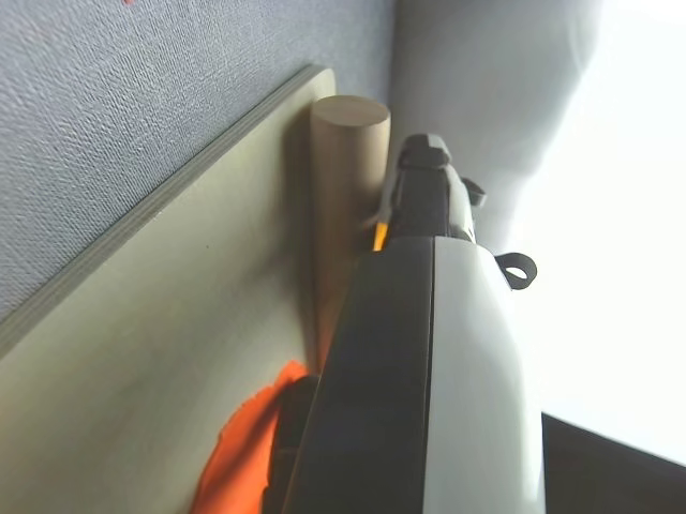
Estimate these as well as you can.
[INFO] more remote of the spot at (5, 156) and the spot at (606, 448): spot at (606, 448)
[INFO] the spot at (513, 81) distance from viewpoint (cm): 18.4
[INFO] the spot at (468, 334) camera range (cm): 6.4
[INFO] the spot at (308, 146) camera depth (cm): 11.6
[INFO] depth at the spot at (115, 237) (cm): 6.8
